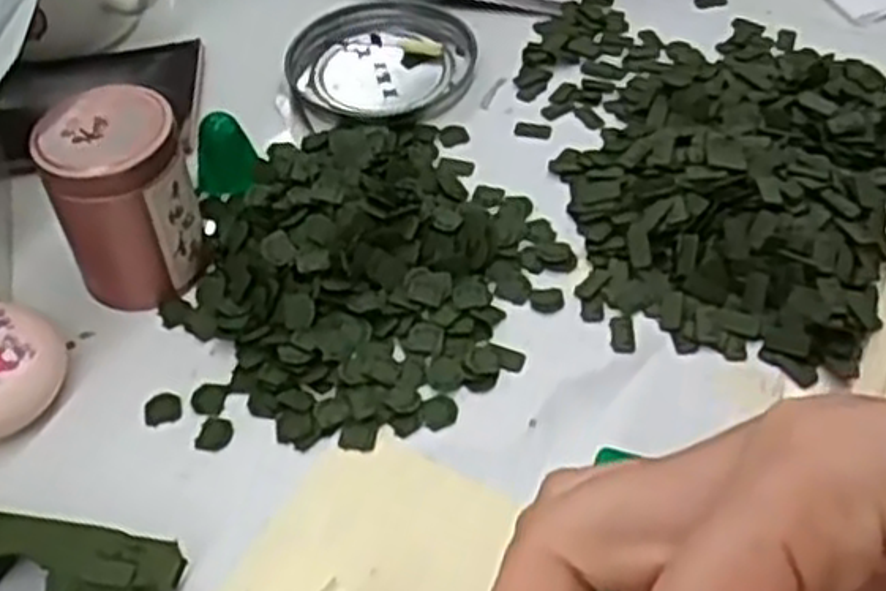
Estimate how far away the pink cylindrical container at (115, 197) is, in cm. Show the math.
Opposite edges: (78, 93), (158, 308)
Actual span ≈ 7.7 cm
Span in pixels = √((158 - 78)² + (308 - 93)²) = 229 px
Focal length ≈ 1070 px
Depth = focal length · actual span / span in pixels = 1070 · 7.7 / 229 = 36.0 cm
